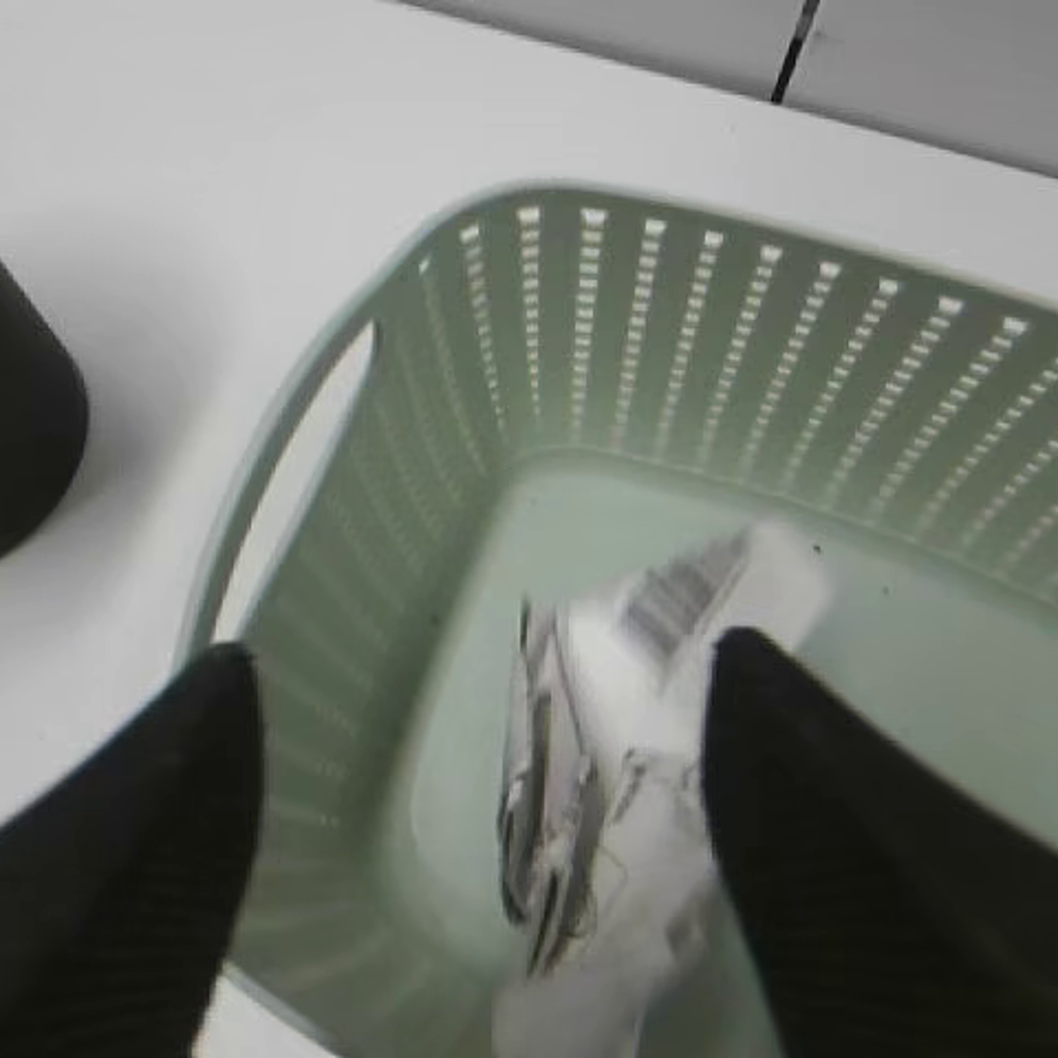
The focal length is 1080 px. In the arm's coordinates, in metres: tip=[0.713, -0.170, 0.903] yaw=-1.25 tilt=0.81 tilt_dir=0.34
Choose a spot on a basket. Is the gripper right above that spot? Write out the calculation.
Basket: pixel (611, 380)
Spot straight below the gripper: (488, 813)
Error right in the picture: about 0.028 m
Error up in the picture: about 0.089 m
Picture right, in the arm's axes = (cos(yaw), sin(yaw)) = (cos(-1.25), sin(-1.25)) = (0.315, -0.949)
Picture up, in the arm's axes = (-sin(yaw), cos(yaw)) = (0.949, 0.315)
Move = error right * picture right + error up * picture up = 0.028 * (0.315, -0.949) + 0.089 * (0.949, 0.315) = (0.093, 0.001) m
New position = tip + move = (0.713, -0.170) + (0.093, 0.001) = (0.806, -0.169) m
Length of the move = sqrt(0.093^2 + 0.001^2) = 0.093 m
Lined up (within 0.02 m)? 0.093 >= 0.02, so no
